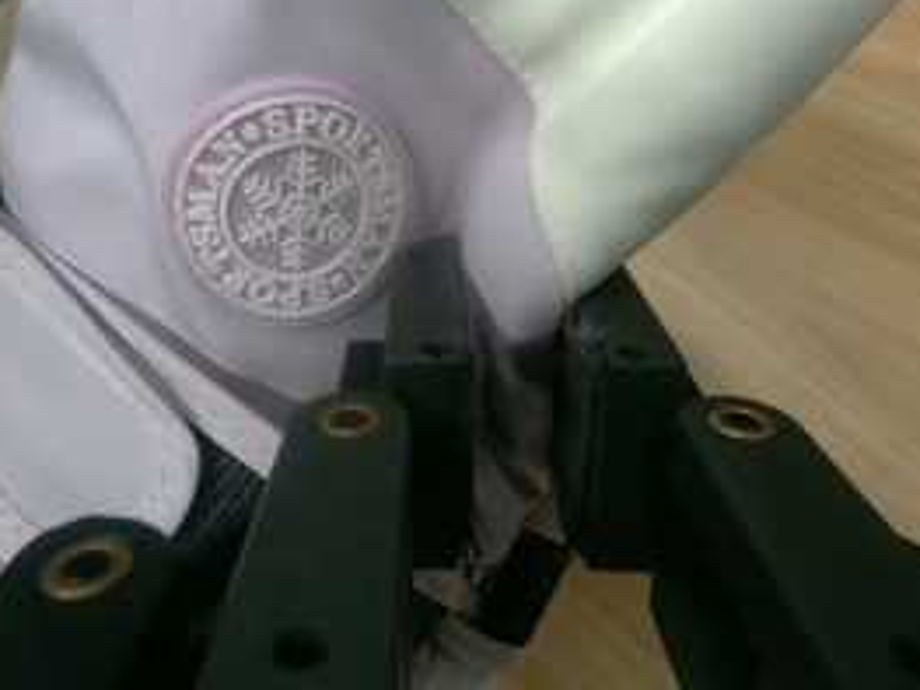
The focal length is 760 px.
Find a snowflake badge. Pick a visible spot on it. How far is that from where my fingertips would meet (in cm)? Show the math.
Where the fingertips would meet: at (485, 313), depth ≈ 11.2 cm
Snowflake badge: at (288, 201), depth ≈ 8.5 cm
Forward = object depth - fingertip depth = 8.5 - 11.2 = -2.7 cm
Right of the fingertips ≈ -2.4 cm
Down from the fingertips ≈ -1.4 cm
Total distance = √(forward² + right² + down²) = √((-2.7)² + (-2.4)² + (-1.4)²) = 3.9 cm
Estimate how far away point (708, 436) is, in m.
0.069
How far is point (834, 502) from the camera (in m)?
0.060
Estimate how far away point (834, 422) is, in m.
0.236
